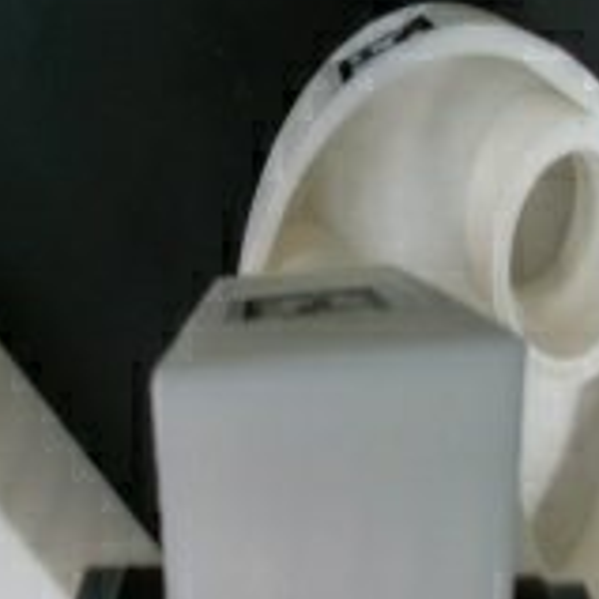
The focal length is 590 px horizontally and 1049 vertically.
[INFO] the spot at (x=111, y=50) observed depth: 0.147 m
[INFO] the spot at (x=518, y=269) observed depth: 0.154 m
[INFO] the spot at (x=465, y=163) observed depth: 0.146 m
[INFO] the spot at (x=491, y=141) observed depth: 0.142 m
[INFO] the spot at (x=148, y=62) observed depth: 0.148 m
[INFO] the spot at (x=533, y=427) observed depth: 0.161 m
